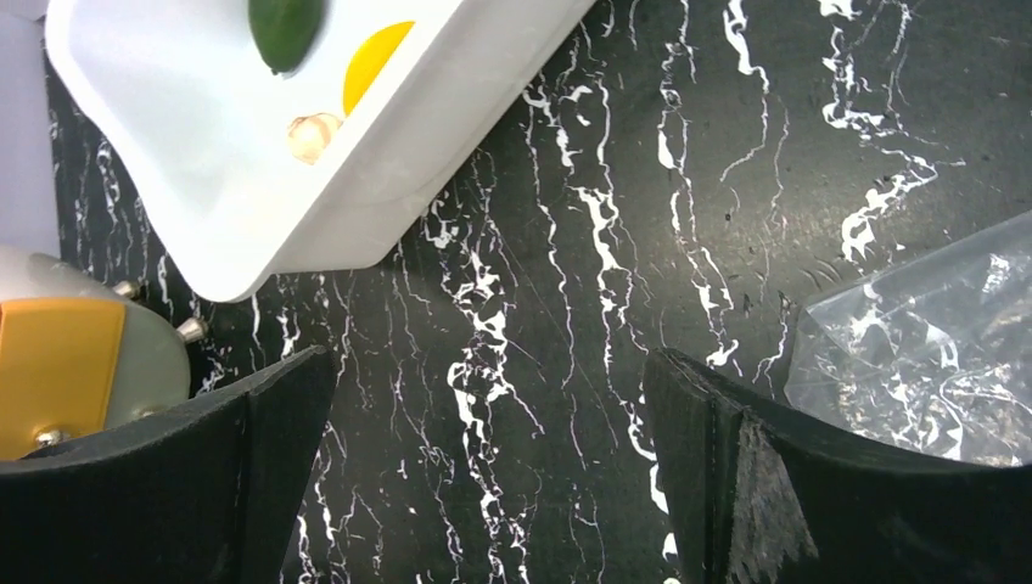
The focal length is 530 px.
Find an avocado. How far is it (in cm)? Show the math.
Pixel: (285, 37)
Edge pixels: (253, 37), (314, 37)
Span in the image = 314 − 253 = 61 px
Physical span ≈ 5.0 cm
Depth = focal length × physical span / span in the image = 530 × 5.0 / 61 = 43.4 cm
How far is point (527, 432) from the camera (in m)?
0.394
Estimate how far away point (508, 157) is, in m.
0.401
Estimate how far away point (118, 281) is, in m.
0.615
